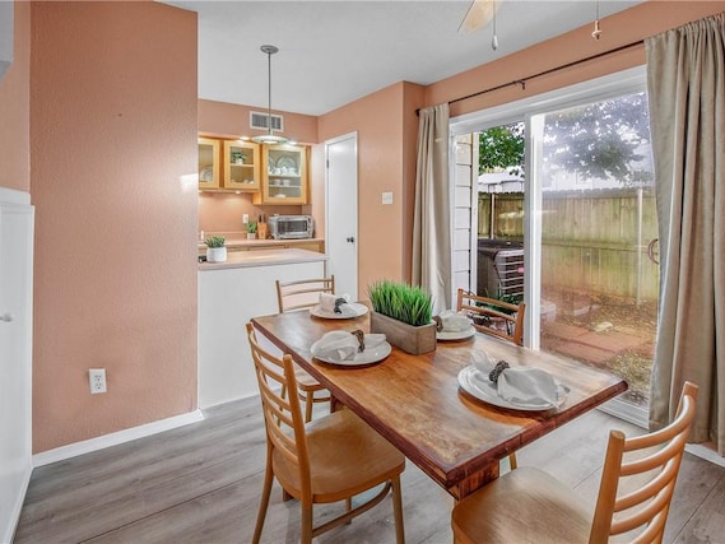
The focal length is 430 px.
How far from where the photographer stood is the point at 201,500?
6.34 feet

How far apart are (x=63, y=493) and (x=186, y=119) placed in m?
2.06

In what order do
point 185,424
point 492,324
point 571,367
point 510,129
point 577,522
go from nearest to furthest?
point 577,522, point 571,367, point 185,424, point 510,129, point 492,324

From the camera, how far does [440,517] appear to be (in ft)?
5.92

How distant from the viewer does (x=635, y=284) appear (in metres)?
2.71

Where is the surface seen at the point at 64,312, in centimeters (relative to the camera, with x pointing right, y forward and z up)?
(-156, 225, -21)

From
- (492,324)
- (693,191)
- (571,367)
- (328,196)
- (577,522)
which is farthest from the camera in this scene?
(328,196)

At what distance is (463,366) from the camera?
4.81 ft

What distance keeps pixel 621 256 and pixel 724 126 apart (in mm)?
935

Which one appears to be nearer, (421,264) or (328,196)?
(421,264)

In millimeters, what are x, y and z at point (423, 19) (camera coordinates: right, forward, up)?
(385, 2684, 1589)

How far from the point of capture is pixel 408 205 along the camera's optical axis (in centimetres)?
391

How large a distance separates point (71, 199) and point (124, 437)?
1350 millimetres

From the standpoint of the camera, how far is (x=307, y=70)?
3.59m

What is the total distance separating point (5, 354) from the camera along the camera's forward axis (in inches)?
60.9

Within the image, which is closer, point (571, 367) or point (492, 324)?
point (571, 367)

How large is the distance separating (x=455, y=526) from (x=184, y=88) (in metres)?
2.62

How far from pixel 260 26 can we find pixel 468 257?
101 inches

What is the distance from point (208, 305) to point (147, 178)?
0.88 meters

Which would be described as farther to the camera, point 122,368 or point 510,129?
point 510,129

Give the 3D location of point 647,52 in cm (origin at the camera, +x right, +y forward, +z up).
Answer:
(156, 233, 120)

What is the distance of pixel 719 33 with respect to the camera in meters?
2.06

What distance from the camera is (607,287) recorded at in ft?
9.39
